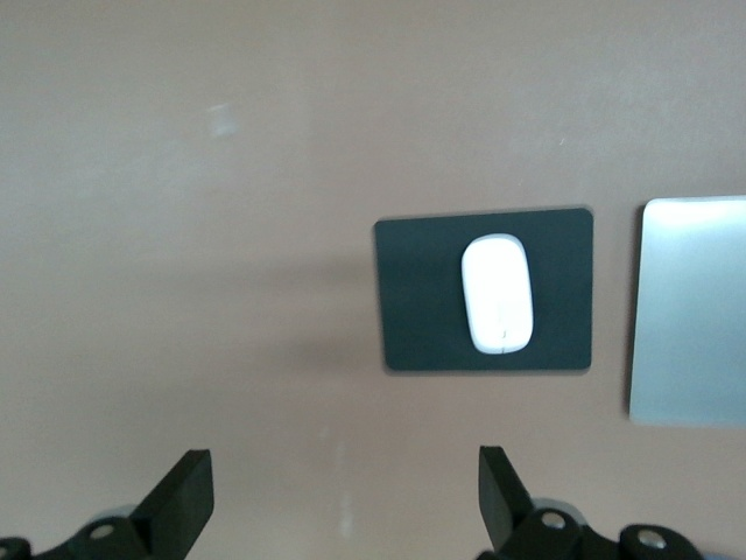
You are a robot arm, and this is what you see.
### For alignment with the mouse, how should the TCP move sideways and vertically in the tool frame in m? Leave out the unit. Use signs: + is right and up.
[+0.121, +0.047]

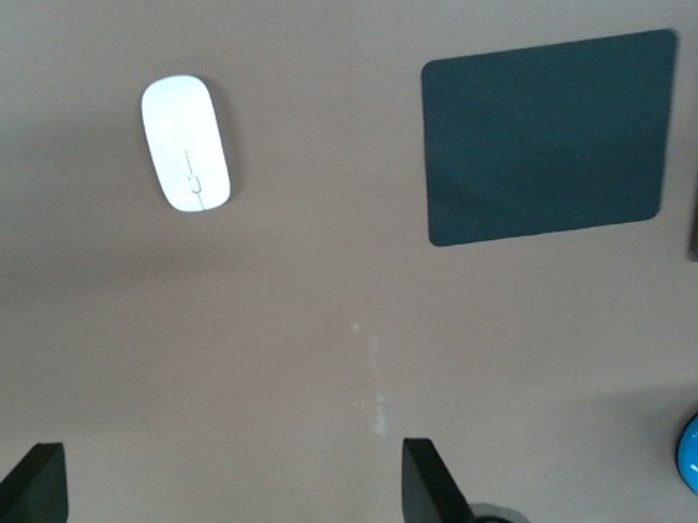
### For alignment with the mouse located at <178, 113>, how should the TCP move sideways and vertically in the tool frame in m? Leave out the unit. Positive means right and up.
[-0.066, +0.135]

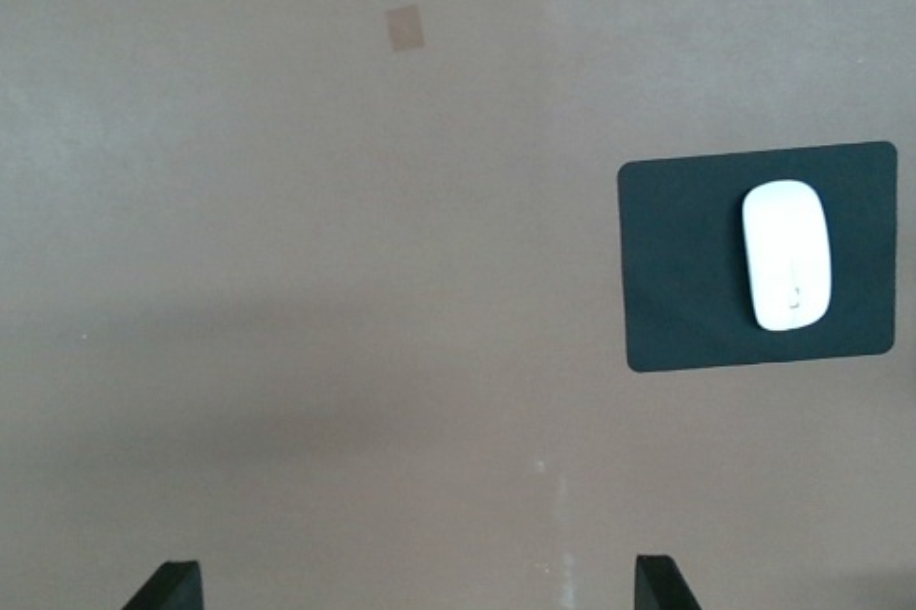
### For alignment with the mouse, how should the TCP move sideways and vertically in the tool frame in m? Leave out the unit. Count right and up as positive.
[+0.242, +0.064]

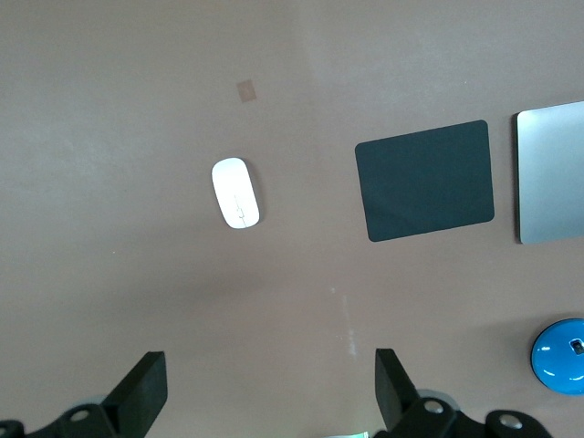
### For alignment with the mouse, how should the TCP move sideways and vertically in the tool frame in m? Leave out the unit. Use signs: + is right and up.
[-0.089, +0.090]

